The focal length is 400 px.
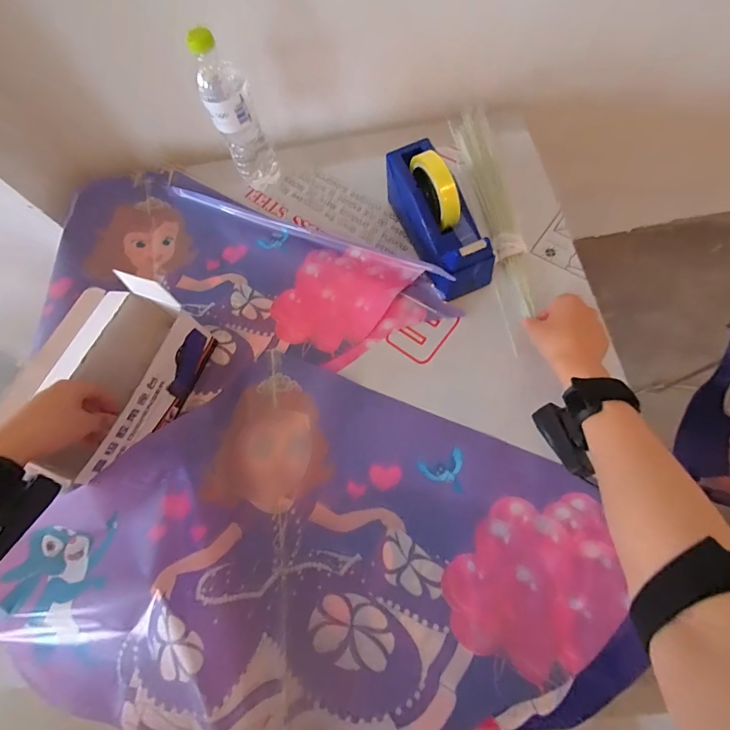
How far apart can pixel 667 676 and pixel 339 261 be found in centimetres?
50.4

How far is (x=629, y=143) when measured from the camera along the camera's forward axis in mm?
996

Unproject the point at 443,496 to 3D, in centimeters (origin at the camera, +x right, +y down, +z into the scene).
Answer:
(8.8, 14.4, 46.1)

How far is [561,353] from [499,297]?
152mm

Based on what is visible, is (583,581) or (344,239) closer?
(583,581)

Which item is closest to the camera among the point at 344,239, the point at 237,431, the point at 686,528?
the point at 686,528

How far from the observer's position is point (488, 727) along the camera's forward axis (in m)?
0.393

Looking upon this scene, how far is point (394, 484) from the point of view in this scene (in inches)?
18.63

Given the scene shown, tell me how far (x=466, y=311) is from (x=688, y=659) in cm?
38.3

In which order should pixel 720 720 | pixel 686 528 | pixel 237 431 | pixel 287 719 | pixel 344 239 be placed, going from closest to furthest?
pixel 720 720, pixel 686 528, pixel 287 719, pixel 237 431, pixel 344 239

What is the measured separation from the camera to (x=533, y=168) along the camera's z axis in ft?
1.870

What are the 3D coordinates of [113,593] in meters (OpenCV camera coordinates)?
(-0.265, 0.236, 0.440)

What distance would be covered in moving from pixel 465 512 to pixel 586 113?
1.084 metres

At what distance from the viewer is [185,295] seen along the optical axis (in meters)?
0.587

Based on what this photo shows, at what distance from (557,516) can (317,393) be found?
303 mm

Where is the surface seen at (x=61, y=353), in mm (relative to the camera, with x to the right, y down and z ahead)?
(-380, -17, 499)

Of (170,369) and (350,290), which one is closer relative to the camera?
(170,369)

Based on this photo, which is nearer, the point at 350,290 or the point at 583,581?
the point at 583,581

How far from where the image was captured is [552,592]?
1.380 ft

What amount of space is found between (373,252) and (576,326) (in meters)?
0.284

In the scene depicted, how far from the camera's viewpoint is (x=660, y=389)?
2.728 ft

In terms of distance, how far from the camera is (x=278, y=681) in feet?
1.390

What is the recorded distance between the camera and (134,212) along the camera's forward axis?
24.34 inches
